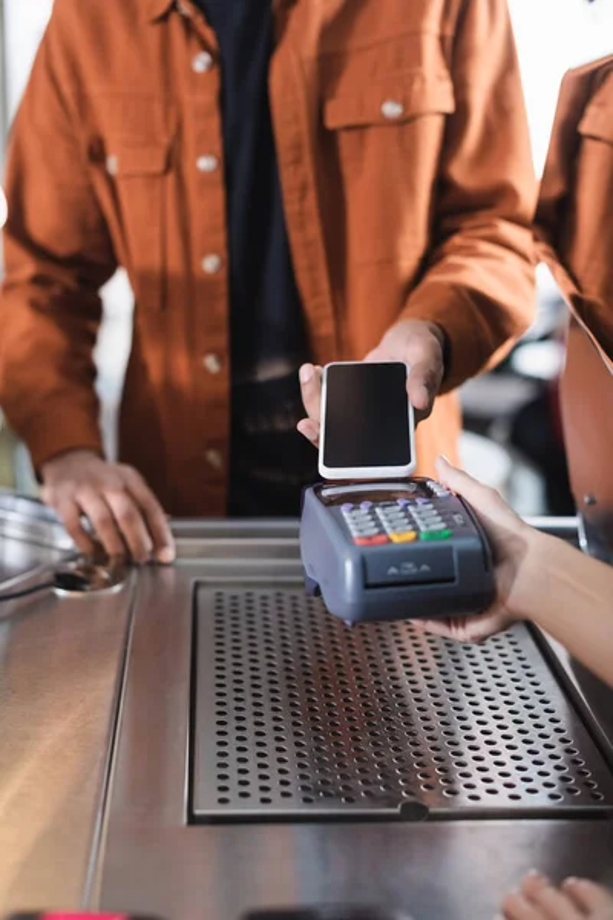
Depth of pixel (x=3, y=634) from the viewer? Round it. Answer in a sentence. Answer: The camera is 1.4 m from pixel (x=3, y=634).
How far is the jacket pocket flap located at (x=391, y=101) beyond the smartphone located at (x=365, y=422) as seen from the camera? Round it. Answer in a sentence. Answer: My estimate is 0.3 m.
If I'm looking through this camera, how far away is the jacket cuff located at (x=60, y=437)? Round it. Tell me briefly. Answer: Maybe 1.7 m.
Camera-to-pixel (x=290, y=555) range? Round it. Answer in a sentence. Answer: That's 1.6 m.
How far into the scene is pixel (x=94, y=278), counting from the camera? Round it. Answer in a sentence. Answer: Its depth is about 1.9 m.
What distance is there between pixel (x=290, y=555) and pixel (x=94, y=278)? Round it. Tell me briefly. Answer: About 0.5 m, straight-line.
I want to know how far pixel (x=261, y=772) is from the camera. Round it. Tell me briefly. Answer: About 1.2 m from the camera.
